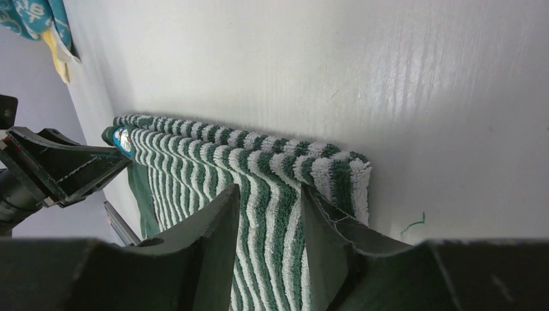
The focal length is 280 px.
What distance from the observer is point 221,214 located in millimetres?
98

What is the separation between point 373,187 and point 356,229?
47 mm

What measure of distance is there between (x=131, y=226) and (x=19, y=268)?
0.640 m

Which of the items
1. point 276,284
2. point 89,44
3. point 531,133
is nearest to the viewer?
point 531,133

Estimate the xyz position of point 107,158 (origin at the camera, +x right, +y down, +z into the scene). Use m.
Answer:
(-0.197, 0.002, 0.330)

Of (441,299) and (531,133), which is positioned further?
(531,133)

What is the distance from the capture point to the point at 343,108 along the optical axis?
125 mm

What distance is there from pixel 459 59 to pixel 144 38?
0.814ft

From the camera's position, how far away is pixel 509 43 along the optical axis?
0.079 metres

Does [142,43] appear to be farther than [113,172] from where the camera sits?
No

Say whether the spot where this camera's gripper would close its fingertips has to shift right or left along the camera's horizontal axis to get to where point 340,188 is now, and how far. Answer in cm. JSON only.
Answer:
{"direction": "right", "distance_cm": 3.1}

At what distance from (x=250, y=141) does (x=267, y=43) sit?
0.058 metres

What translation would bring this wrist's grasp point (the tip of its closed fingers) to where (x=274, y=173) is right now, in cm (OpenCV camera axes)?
(0.3, -0.7, 0.3)

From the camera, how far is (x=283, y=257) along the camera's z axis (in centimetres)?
17.0

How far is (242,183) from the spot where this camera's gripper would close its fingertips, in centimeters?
3.4

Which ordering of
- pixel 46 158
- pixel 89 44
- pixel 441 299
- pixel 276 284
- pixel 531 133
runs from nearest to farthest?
pixel 441 299 < pixel 531 133 < pixel 276 284 < pixel 46 158 < pixel 89 44

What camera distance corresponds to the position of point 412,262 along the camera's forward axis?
3.8cm

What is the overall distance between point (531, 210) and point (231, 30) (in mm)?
157

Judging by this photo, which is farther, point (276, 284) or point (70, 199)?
point (70, 199)

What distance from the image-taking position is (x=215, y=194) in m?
0.215

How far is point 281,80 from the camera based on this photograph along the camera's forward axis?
146 mm

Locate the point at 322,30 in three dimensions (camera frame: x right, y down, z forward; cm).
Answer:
(2.1, -5.4, 12.0)

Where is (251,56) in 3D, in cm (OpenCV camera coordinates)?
(-1.2, -5.6, 15.6)

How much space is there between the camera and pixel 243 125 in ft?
0.601

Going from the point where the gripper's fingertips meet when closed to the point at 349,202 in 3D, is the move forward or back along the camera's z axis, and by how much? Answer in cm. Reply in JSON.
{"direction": "back", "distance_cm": 2.6}

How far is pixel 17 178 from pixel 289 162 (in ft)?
1.072

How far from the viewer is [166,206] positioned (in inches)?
11.78
